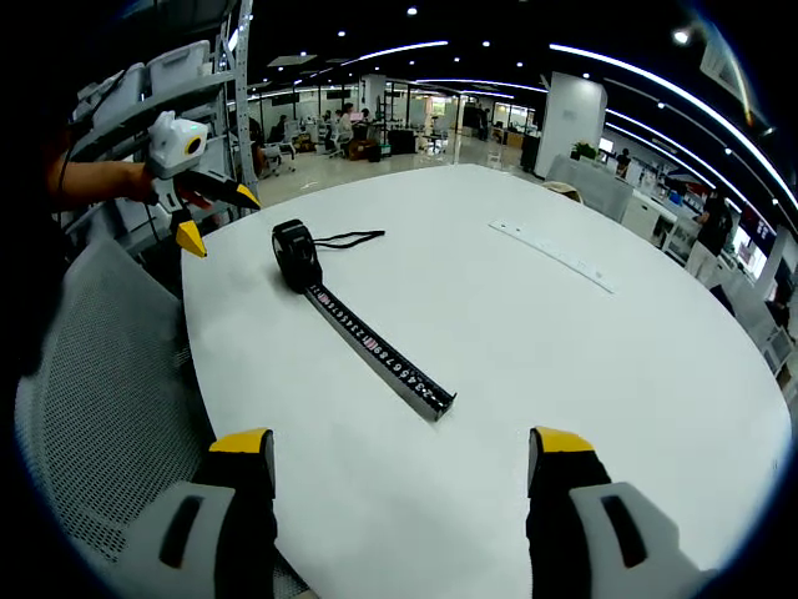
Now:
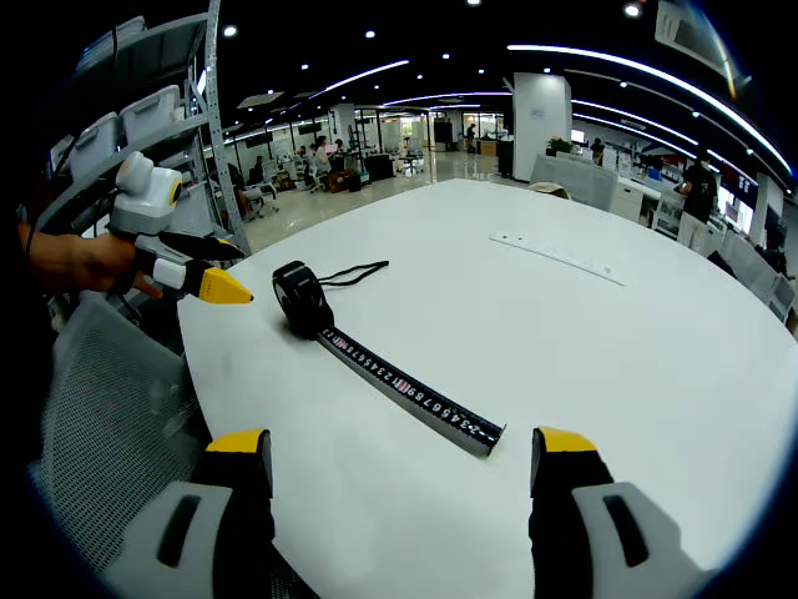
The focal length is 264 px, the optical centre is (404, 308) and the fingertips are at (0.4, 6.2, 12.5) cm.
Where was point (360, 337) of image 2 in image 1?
[344, 297]
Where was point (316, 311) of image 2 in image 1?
[306, 267]
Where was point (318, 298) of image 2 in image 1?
[310, 256]
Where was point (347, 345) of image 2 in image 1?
[329, 301]
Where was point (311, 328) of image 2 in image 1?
[300, 283]
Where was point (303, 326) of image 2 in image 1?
[293, 280]
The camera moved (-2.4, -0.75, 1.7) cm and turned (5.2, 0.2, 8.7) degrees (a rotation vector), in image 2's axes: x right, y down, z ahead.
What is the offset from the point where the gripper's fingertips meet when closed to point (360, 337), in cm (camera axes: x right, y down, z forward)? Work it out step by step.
Same point in image 1: (344, 297)
Lens distortion: too large to triangulate
Depth by eye ~ 31.8 cm
Right of the camera = (x - centre x) * depth / focal length = (360 - 404) * 31.8 / 264 = -5.3 cm
Down from the camera = (y - centre y) * depth / focal length = (337 - 308) * 31.8 / 264 = 3.5 cm
From the fingertips = (right, down, depth) - fingertips = (-5.3, 3.5, 31.8) - (0.4, 6.2, 12.5) = (-5.7, -2.7, 19.3) cm
Would the fingertips close on that exact spot? no
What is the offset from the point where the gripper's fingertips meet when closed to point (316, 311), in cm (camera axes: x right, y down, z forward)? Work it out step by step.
Same point in image 1: (306, 267)
Lens distortion: too large to triangulate
Depth by eye ~ 30.8 cm
Right of the camera ~ -10.7 cm
Down from the camera ~ 0.3 cm
From the fingertips = (right, down, depth) - fingertips = (-10.7, 0.3, 30.8) - (0.4, 6.2, 12.5) = (-11.1, -5.9, 18.3) cm
Would the fingertips close on that exact spot? no
